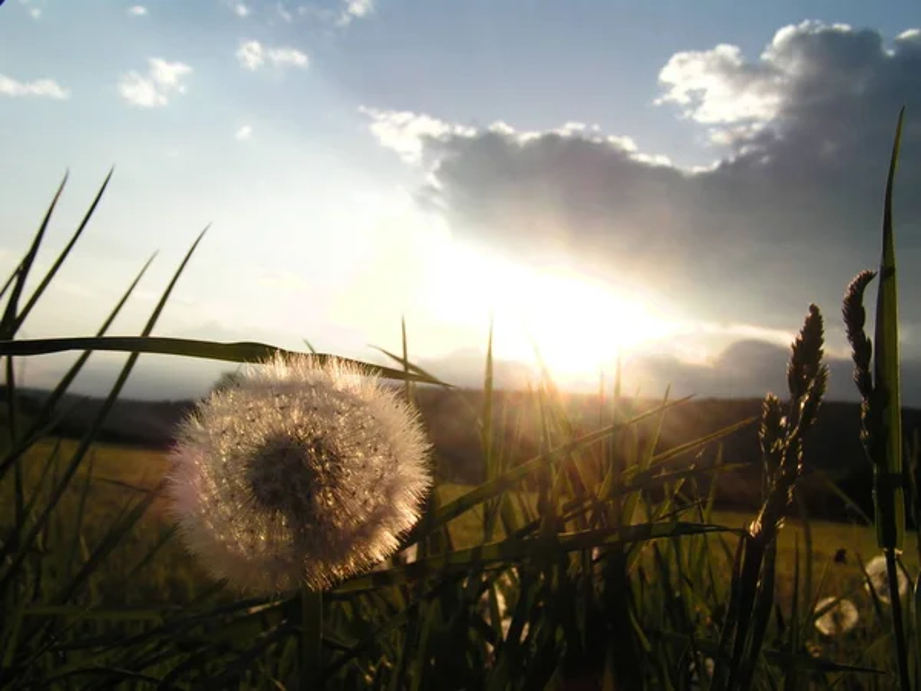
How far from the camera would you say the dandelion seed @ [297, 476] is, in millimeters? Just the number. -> 232
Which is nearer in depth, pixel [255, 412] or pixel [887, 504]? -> pixel [887, 504]
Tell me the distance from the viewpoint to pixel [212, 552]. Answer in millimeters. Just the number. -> 229
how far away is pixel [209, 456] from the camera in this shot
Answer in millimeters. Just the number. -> 233
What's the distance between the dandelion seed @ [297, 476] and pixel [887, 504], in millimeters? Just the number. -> 112
